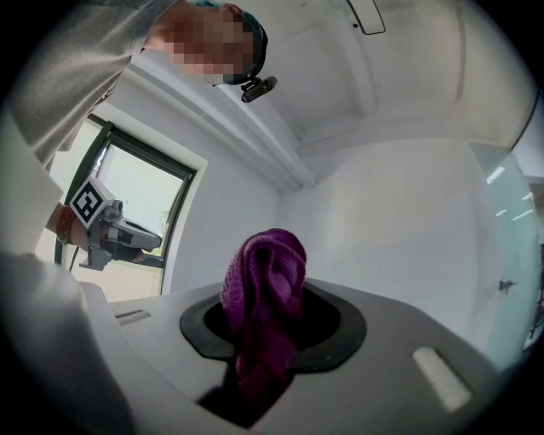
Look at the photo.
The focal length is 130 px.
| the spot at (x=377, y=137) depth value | 1.042 metres |
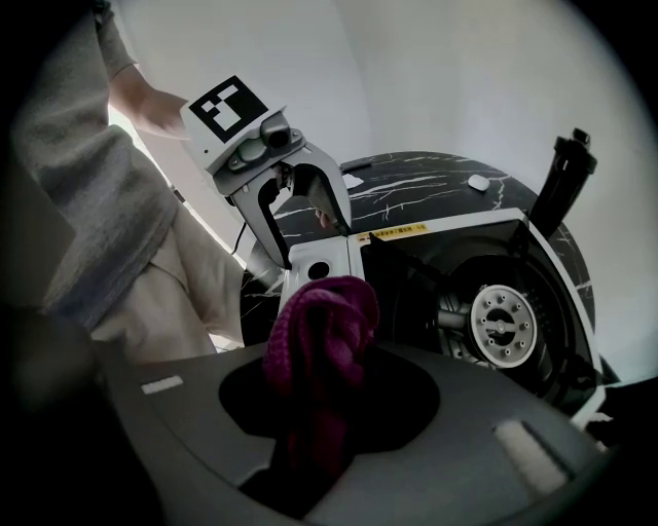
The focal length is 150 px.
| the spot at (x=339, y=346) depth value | 0.079 metres |
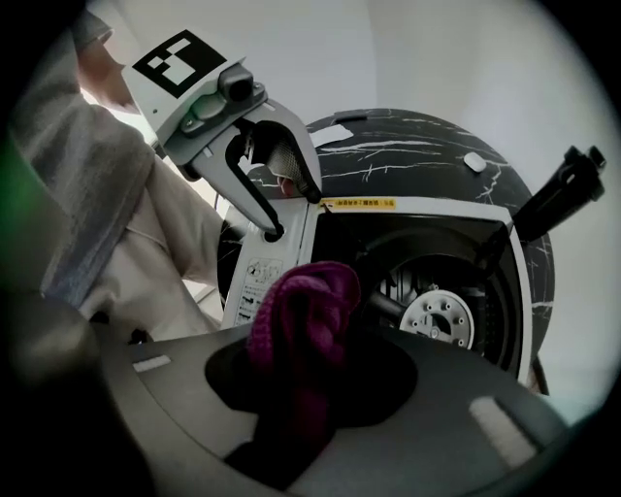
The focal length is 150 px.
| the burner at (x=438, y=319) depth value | 0.088 metres |
